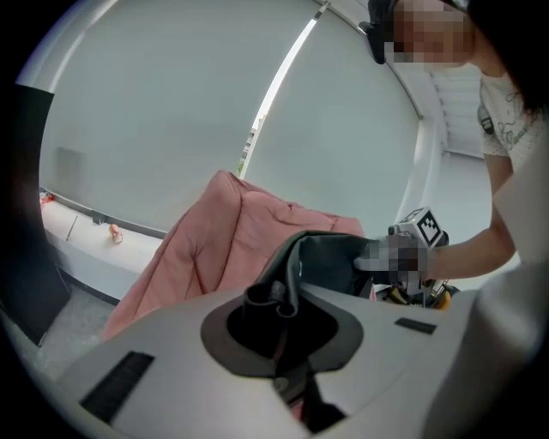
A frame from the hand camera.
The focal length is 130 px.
Relative to the camera, the surface at 286,223 sits at a depth of 448 mm.
The real-world distance between the surface at 201,255 and the surface at 266,226 is approximately 220 mm.
The camera sees the surface at 201,255 at a depth of 309 mm.
Measured from the camera, the surface at 392,177 is 933 mm away.
The surface at 217,184 lies at roughly 394 mm from the camera.
The camera is separated from the surface at 165,280 by 207 mm.
In the real scene, the surface at 211,223 and the surface at 392,177 are separated by 1445 mm, point to point.
In camera coordinates, the surface at 211,223 has a depth of 339 mm.
